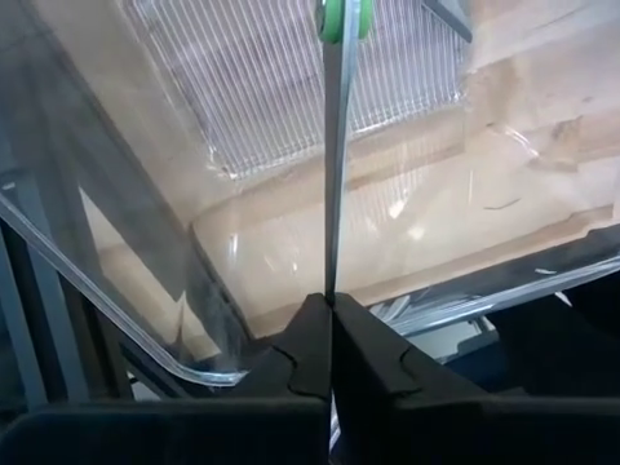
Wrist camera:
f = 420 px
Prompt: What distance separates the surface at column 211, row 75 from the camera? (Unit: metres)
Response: About 0.169 metres.

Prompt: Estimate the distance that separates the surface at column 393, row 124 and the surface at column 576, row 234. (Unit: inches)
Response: About 6.3 inches.

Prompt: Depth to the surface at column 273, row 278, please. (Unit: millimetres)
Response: About 254 millimetres.

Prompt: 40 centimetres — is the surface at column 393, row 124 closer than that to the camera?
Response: Yes.

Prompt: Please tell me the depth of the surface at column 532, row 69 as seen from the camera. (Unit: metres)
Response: About 0.193 metres.

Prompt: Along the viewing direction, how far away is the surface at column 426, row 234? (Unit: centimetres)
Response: About 25.1 centimetres.

